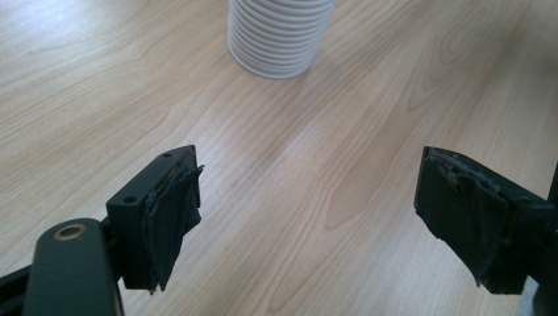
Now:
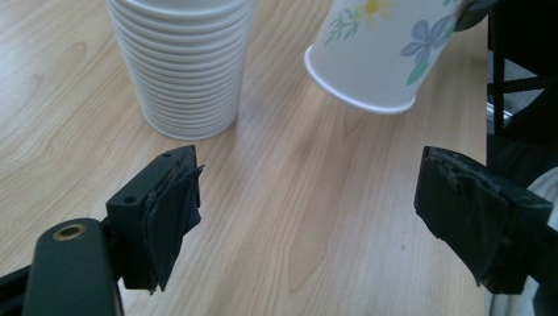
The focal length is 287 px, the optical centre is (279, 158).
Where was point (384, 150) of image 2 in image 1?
[445, 133]
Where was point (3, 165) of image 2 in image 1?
[111, 58]
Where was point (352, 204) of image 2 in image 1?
[401, 171]
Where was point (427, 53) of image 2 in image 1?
moved
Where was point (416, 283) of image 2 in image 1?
[450, 260]
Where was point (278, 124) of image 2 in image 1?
[346, 83]
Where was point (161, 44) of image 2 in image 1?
out of view
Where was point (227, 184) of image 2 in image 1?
[288, 122]
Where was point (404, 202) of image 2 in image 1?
hidden
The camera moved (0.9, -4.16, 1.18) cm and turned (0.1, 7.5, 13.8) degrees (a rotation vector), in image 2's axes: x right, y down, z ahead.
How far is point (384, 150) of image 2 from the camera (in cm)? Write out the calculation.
Same point in image 1: (445, 133)
Lens distortion: small
With the camera's turn undone = (445, 133) rotated by (-0.1, -7.5, -13.8) degrees = (389, 103)
Disparity in y = 103 - 150 = -47 px
Pixels from centre = 103 - 158 = -55 px
Depth = (focal length * move down - pixels from centre * move ahead) / disparity = (287 * (-4.16) - (-55) * 1.18) / (-47) = (-1193.92 - (-64.9)) / (-47) = -1129.02 / (-47) = 24.0 cm
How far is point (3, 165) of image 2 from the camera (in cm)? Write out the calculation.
Same point in image 1: (111, 58)
Lens distortion: small
With the camera's turn undone = (111, 58) rotated by (-0.1, -7.5, -13.8) degrees = (35, 101)
Disparity in y = 101 - 165 = -64 px
Pixels from centre = 101 - 158 = -57 px
Depth = (focal length * move down - pixels from centre * move ahead) / disparity = (287 * (-4.16) - (-57) * 1.18) / (-64) = (-1193.92 - (-67.26)) / (-64) = -1126.66 / (-64) = 17.6 cm
